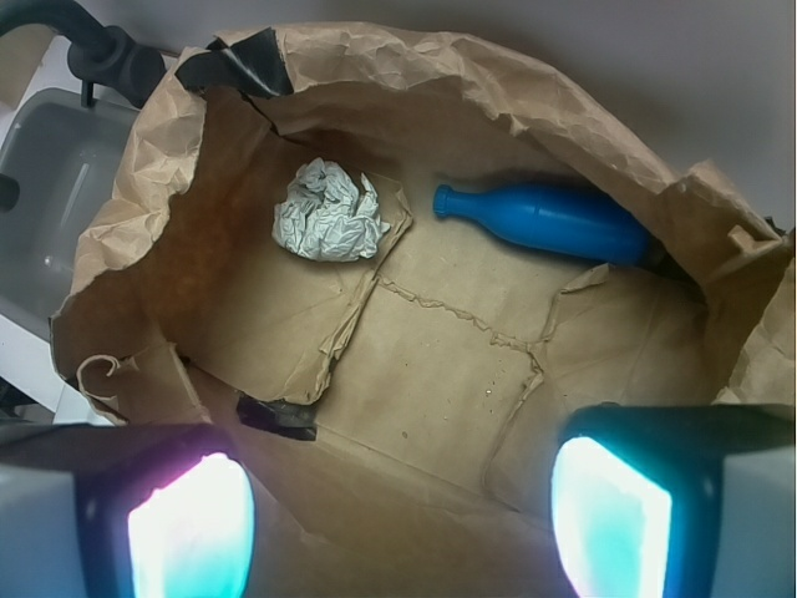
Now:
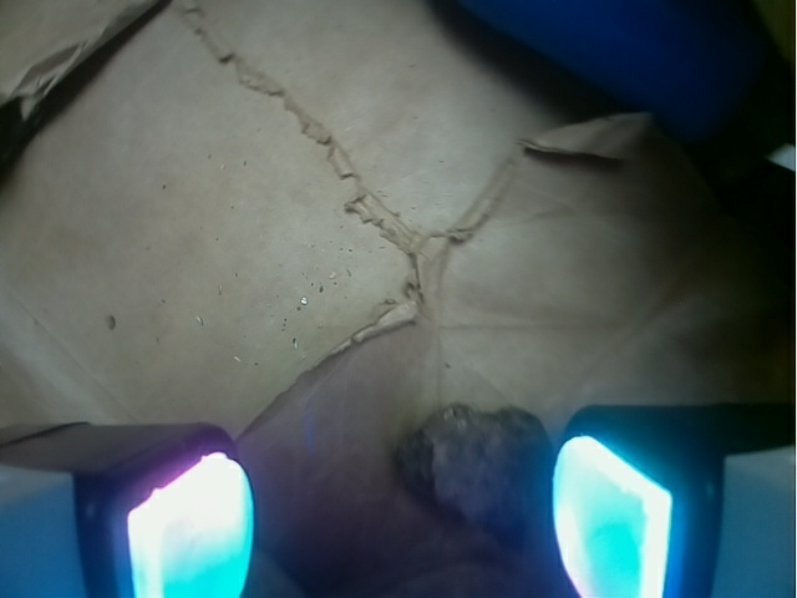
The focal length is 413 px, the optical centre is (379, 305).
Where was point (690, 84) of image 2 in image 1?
[619, 247]
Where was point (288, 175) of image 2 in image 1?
[459, 338]
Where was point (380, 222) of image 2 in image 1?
[508, 343]
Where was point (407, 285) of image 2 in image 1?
[533, 367]
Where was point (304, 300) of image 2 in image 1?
[488, 391]
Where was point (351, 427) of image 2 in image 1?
[536, 439]
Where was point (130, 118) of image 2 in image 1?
[379, 340]
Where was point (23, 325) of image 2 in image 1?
[362, 452]
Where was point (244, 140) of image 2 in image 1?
[434, 331]
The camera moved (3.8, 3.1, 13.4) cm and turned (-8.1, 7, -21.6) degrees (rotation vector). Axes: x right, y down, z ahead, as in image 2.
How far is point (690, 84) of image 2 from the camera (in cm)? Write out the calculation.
Match in image 1: (619, 247)
Lens distortion: too large to triangulate
Depth ≈ 8.0 cm
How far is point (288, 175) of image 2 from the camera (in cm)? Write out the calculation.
Match in image 1: (459, 338)
Lens distortion: small
Corrected for the turn = (459, 338) rotated by (8.1, -7, 21.6) degrees = (402, 298)
Disparity in y = 298 − 175 = 123 px
Pixels from centre = 298 − 305 = -7 px
Depth = (focal length × move down − pixels from centre × move ahead) ÷ disparity = (413 × 3.1 − (-7) × 13.4) ÷ 123 = (1280.3 − (-93.8)) ÷ 123 = 1374.1 ÷ 123 = 11.2 cm
